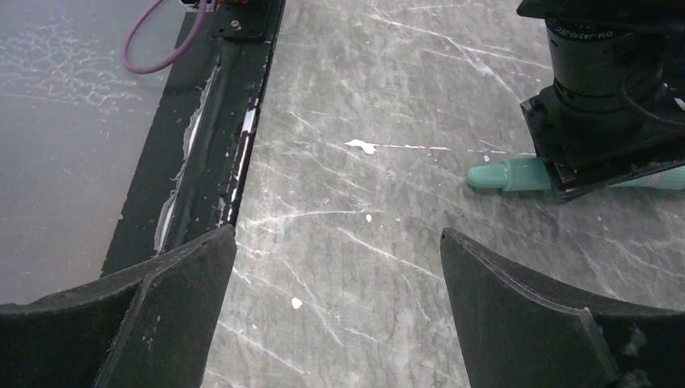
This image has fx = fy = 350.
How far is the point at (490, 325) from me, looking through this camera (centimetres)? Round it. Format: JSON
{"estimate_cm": 10}
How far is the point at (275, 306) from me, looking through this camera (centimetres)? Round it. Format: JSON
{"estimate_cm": 32}
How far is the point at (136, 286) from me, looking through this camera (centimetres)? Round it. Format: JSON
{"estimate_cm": 8}
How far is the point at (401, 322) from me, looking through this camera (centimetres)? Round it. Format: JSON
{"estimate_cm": 31}
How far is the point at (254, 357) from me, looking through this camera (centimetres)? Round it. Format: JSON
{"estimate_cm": 31}
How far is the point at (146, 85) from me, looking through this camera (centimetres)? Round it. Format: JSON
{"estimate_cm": 43}
